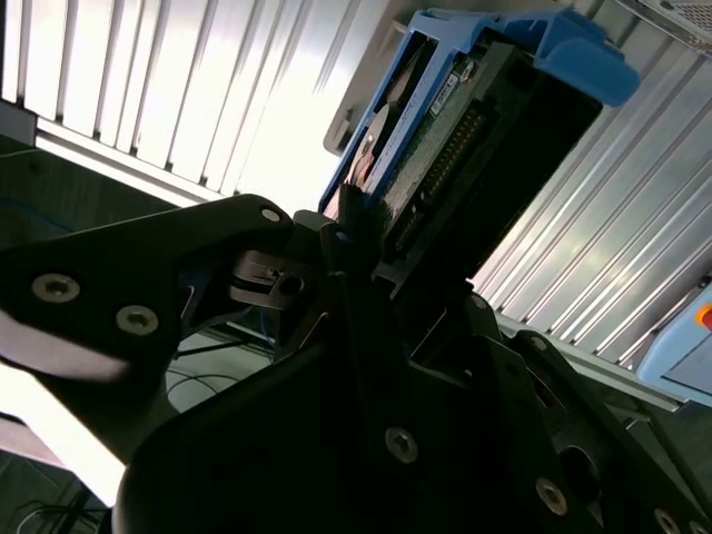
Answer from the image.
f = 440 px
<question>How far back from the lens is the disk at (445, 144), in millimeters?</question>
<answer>Roughly 113 mm.</answer>
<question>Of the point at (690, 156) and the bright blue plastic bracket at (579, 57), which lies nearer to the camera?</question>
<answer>The bright blue plastic bracket at (579, 57).</answer>
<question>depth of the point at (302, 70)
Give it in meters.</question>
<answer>Roughly 0.430 m.</answer>
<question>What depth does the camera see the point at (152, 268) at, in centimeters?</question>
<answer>Roughly 8.1 cm.</answer>
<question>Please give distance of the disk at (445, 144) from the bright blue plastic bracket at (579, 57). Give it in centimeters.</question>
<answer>Roughly 3.4 cm.</answer>
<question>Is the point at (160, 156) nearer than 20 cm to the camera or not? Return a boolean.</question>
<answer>False</answer>
